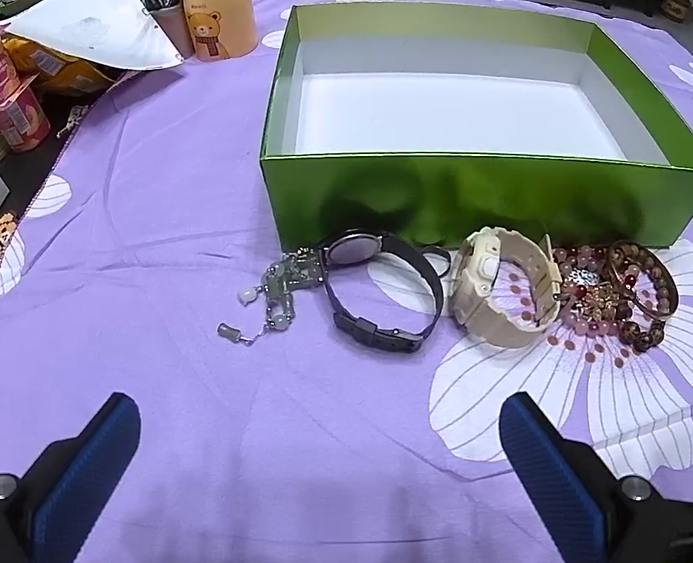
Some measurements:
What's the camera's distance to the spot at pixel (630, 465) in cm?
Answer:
17.8 cm
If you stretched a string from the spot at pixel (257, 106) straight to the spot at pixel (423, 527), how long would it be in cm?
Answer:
32.6 cm
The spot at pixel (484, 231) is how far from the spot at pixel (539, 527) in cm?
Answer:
15.2 cm
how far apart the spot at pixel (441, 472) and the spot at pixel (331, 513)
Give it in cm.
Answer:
5.4 cm
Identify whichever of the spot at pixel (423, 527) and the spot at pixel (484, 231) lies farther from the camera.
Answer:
The spot at pixel (484, 231)
